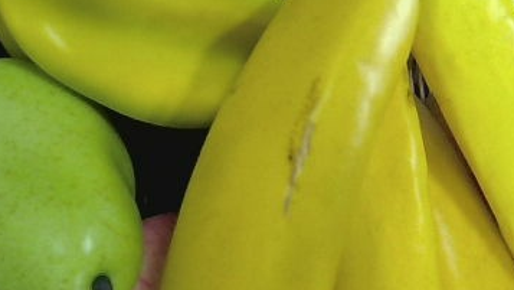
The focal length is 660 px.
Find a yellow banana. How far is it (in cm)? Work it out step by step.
Pixel: (265, 215)
Edges: (186, 193), (346, 229)
Size in pixels = √((346 - 186)² + (229 - 193)²) = 164 px
Real size ≈ 4.1 cm
Depth = focal length · real size / size in pixels = 660 · 4.1 / 164 = 16.5 cm
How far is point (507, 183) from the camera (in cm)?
20.9
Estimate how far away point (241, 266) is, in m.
0.156
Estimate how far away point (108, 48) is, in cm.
18.8
